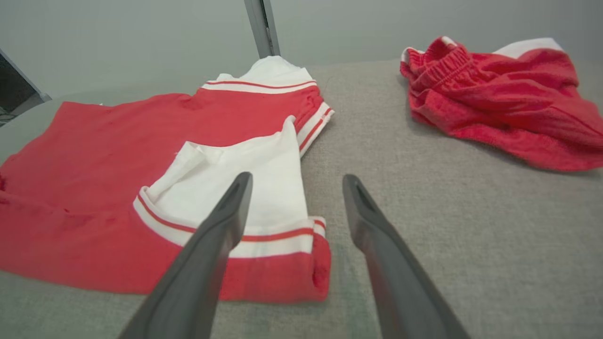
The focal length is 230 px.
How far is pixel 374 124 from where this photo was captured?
0.225 m

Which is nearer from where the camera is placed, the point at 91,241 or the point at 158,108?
the point at 91,241

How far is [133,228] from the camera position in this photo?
172mm

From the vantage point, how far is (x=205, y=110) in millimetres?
281

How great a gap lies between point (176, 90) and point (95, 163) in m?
0.164

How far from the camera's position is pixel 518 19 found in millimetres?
492

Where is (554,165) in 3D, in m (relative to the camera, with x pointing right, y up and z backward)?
(0.185, 0.001, -0.161)

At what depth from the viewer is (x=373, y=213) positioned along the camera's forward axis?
8.2 cm

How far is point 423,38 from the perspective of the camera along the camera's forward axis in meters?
0.561

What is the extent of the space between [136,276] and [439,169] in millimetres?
231

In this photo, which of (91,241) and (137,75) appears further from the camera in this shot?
(137,75)

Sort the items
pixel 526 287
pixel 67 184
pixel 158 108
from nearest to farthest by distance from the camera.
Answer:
pixel 526 287, pixel 67 184, pixel 158 108

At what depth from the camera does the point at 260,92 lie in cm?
28.0

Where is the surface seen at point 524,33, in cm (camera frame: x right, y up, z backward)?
(51.7, 30.8, -50.8)

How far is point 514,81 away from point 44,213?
41.1cm

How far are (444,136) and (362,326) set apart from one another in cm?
16.5

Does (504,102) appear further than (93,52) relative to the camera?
No

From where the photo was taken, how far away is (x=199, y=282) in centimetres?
6.1

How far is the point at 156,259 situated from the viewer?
0.153 metres

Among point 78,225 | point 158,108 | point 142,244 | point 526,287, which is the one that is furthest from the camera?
point 158,108

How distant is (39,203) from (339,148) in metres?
0.290

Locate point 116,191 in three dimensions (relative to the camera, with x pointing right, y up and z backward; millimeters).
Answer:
(-168, -23, -207)
